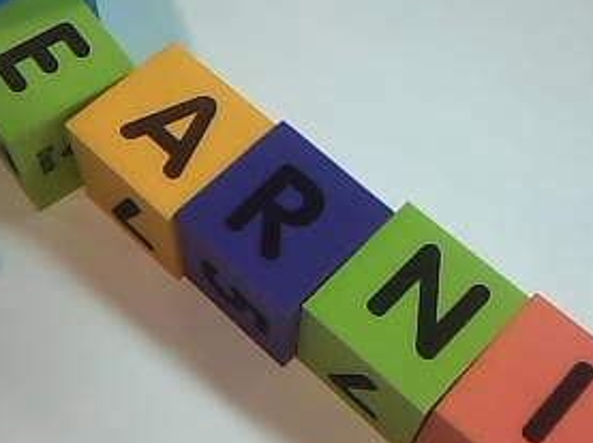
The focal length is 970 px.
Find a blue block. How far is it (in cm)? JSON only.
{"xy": [281, 219], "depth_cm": 30.9}
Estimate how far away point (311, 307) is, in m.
0.298
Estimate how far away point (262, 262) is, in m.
0.303
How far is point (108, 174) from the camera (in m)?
0.322
